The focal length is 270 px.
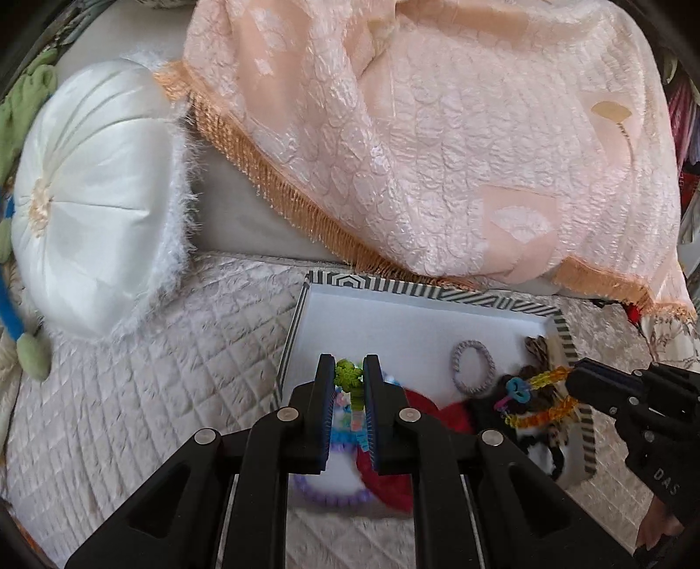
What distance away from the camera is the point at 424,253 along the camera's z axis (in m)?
0.266

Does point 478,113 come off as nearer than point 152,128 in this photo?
No

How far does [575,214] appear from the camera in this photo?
0.221m

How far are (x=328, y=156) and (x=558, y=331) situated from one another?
13.57 inches

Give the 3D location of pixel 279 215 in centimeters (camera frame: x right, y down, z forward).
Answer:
(-9.0, -9.9, 32.4)

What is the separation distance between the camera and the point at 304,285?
0.269 metres

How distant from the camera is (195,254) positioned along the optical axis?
364 mm

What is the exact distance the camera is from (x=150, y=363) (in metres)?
0.232

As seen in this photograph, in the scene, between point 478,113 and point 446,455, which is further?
point 478,113

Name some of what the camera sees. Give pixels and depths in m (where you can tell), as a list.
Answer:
- green knotted bracelet [347, 374]
- grey hair tie [472, 364]
- tray [564, 333]: 0.262 m

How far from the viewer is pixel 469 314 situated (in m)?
0.301

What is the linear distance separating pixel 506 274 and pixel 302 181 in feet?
0.849

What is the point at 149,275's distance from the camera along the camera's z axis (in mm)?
216

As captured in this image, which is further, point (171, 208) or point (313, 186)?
point (313, 186)

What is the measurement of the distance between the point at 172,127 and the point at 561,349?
511mm

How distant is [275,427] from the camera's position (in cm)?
7.3

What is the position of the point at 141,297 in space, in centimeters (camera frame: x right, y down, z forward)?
(-21.8, 0.4, 21.8)

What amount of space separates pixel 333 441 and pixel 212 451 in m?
0.164
